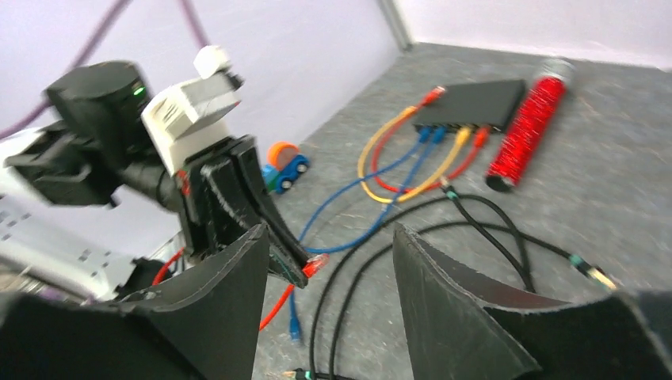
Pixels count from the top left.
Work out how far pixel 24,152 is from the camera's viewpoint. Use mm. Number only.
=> 308
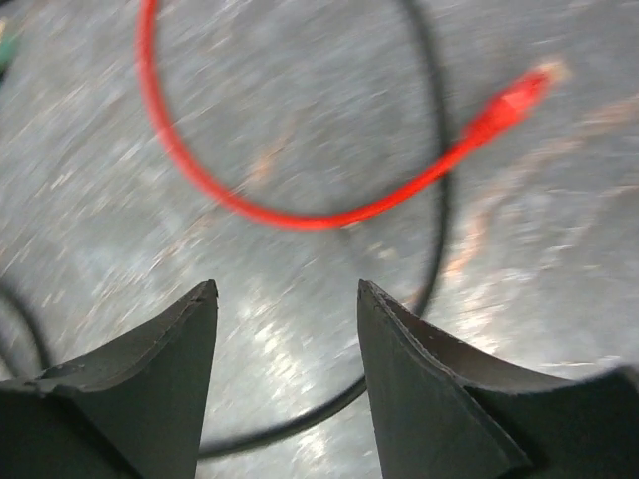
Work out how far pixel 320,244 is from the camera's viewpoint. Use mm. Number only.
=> 226
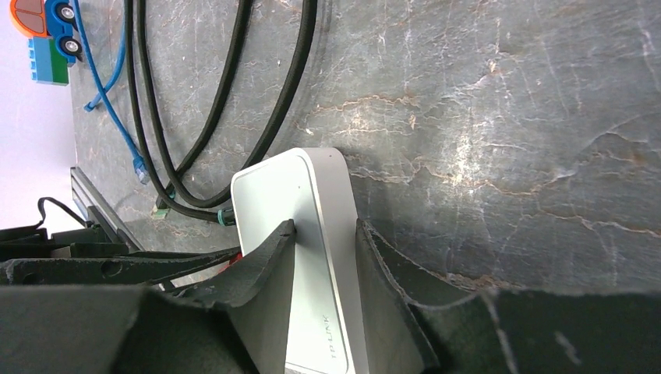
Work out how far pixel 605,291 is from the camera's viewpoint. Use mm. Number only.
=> 93
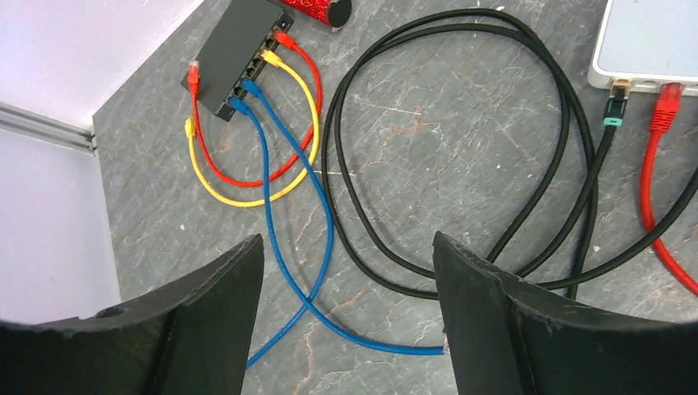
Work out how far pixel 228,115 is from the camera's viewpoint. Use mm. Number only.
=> 470
